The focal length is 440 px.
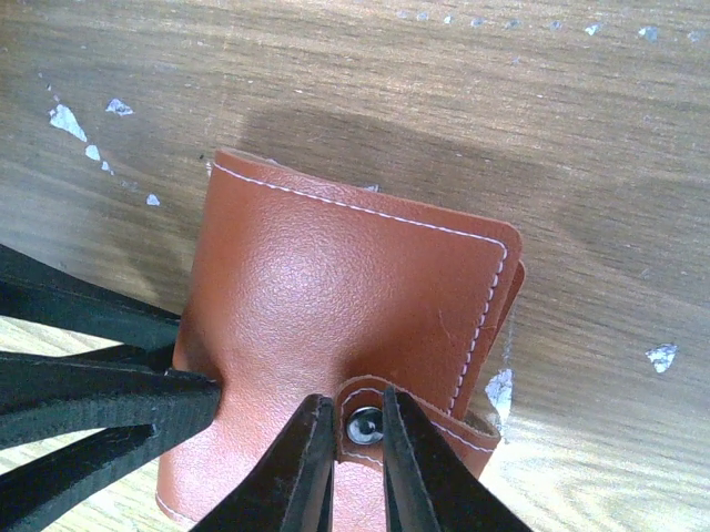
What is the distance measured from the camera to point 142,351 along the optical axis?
0.395ft

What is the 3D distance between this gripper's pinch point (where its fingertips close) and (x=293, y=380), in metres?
0.018

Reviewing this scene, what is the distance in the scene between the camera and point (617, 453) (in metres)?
0.104

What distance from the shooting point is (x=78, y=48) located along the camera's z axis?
119 mm

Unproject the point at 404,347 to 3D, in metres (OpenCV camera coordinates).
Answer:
(0.010, 0.017, 0.093)

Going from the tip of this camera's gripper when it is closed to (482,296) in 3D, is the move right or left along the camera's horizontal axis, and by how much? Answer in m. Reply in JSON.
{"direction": "right", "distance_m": 0.024}

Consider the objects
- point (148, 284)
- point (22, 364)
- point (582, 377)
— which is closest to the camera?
point (22, 364)

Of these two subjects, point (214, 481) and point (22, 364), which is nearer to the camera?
point (22, 364)

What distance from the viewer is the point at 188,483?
12.1cm

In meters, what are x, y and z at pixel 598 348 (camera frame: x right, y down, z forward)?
(0.056, 0.019, 0.100)

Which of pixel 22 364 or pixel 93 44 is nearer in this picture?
pixel 22 364

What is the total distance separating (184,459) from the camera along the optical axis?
0.119 m

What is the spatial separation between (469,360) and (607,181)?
4.9 centimetres

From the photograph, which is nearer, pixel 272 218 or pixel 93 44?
pixel 272 218

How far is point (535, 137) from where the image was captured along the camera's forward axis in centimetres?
9.4

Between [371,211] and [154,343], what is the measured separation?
7.4 cm

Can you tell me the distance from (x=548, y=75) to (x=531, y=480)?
0.098m

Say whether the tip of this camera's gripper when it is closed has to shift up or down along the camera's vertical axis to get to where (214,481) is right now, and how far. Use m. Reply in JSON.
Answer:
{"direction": "down", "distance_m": 0.026}

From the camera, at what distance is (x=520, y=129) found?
0.095 metres

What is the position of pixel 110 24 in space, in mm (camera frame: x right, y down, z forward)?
(-66, -65, 115)

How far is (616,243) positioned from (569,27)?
46 mm

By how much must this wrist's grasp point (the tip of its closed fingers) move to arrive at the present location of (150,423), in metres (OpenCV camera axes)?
(-0.047, 0.002, 0.002)

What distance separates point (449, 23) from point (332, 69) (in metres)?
0.028

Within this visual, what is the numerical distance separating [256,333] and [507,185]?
0.220 feet

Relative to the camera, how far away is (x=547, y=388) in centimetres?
10.5

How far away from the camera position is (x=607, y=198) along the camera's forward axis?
0.306 ft

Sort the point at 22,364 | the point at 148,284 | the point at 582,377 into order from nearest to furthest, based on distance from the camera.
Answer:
the point at 22,364
the point at 582,377
the point at 148,284
